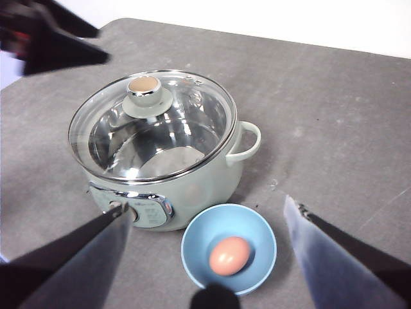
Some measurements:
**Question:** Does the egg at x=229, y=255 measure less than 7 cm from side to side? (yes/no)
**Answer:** yes

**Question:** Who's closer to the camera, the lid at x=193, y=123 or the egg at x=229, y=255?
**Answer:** Pretty sure it's the egg.

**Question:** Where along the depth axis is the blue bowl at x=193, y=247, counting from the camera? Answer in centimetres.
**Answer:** I'd estimate 39.4 cm.

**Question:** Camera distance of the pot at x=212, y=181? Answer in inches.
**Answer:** Around 15.1 in.

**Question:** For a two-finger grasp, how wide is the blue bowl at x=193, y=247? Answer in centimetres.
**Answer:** 12.0 cm or so.

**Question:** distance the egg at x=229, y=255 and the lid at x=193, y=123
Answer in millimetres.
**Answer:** Around 230 mm.

